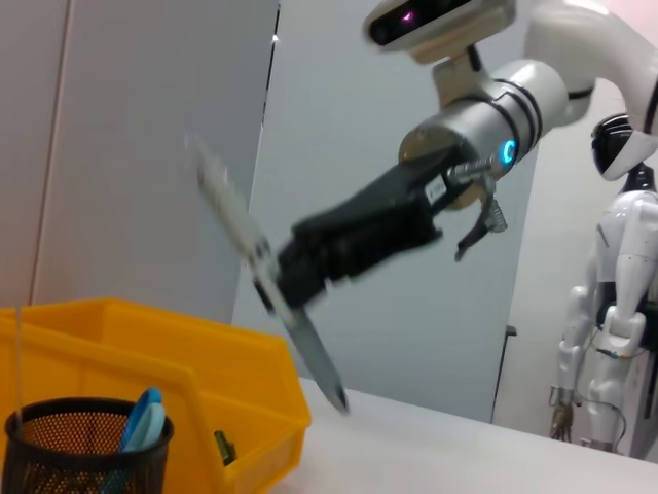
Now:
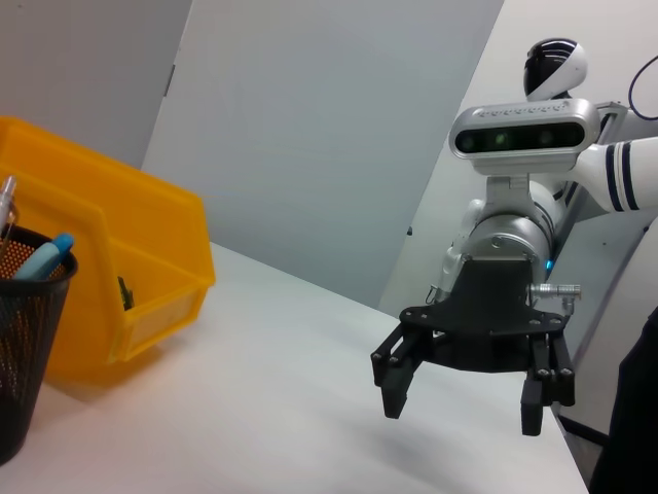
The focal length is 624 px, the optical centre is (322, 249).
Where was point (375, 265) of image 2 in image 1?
[477, 374]
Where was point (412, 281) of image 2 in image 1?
[527, 383]
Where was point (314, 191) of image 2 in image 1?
[397, 310]
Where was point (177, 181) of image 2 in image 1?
[265, 325]
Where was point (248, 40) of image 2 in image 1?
[309, 183]
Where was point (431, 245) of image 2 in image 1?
[537, 342]
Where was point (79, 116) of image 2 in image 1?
[168, 284]
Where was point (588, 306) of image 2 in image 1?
out of view
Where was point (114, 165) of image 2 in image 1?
[201, 323]
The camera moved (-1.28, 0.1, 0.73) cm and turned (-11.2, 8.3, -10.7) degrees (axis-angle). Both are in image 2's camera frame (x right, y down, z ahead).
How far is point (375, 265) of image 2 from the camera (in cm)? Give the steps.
In image 1: (477, 374)
Lens distortion: small
Corrected for the turn = (477, 374) rotated by (11.2, -8.3, 10.7) degrees = (368, 267)
Disparity in x = 368 - 375 = -7 px, too small to triangulate
Estimated depth: about 94.8 cm
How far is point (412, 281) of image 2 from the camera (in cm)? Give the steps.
In image 1: (527, 383)
Lens distortion: small
Corrected for the turn = (527, 383) rotated by (11.2, -8.3, 10.7) degrees = (412, 282)
Disparity in y = 282 - 281 = 1 px, too small to triangulate
Estimated depth: about 275.5 cm
